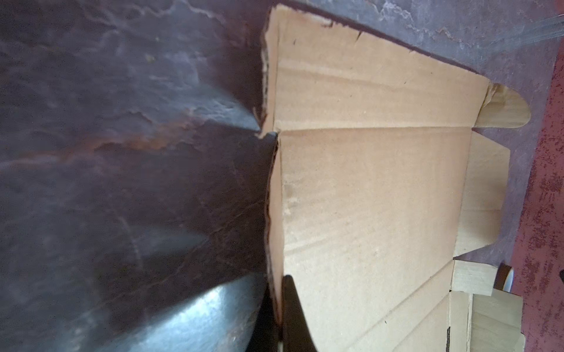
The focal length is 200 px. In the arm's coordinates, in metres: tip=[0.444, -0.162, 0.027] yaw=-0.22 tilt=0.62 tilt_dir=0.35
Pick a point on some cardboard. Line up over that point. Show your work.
Cardboard: at (373, 113)
Spot straight below the gripper: (261, 269)
Error right in the picture ~ 0.082 m
Error up in the picture ~ 0.083 m
Picture right, in the arm's axes = (cos(yaw), sin(yaw)) = (cos(-0.22), sin(-0.22)) = (0.976, -0.218)
Picture up, in the arm's axes = (-sin(yaw), cos(yaw)) = (0.218, 0.976)
Move = error right * picture right + error up * picture up = 0.082 * (0.976, -0.218) + 0.083 * (0.218, 0.976) = (0.098, 0.063) m
New position = tip + move = (0.444, -0.162) + (0.098, 0.063) = (0.542, -0.099) m
Length of the move = sqrt(0.098**2 + 0.063**2) = 0.117 m
Lined up before moving (within 0.02 m)? 0.117 >= 0.02, so no
